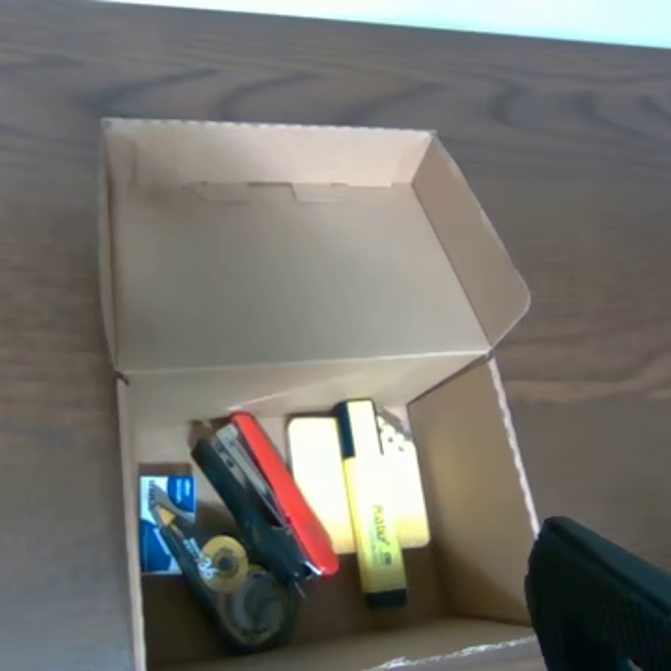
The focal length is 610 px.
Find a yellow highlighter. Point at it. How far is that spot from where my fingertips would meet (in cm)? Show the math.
Where the fingertips would meet: pixel (240, 550), depth: about 9.5 cm
Yellow highlighter: pixel (364, 465), depth: about 35.0 cm
Ahead = object depth - fingertip depth = 35.0 - 9.5 = 25.5 cm
Right of the fingertips: about 6.9 cm
Down from the fingertips: about 4.1 cm
Total distance = sqrt(ahead^2 + right^2 + down^2) = sqrt(25.5^2 + 6.9^2 + 4.1^2) = 26.7 cm
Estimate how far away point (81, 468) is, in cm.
34.8
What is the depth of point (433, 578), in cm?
35.7
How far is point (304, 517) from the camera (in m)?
0.33
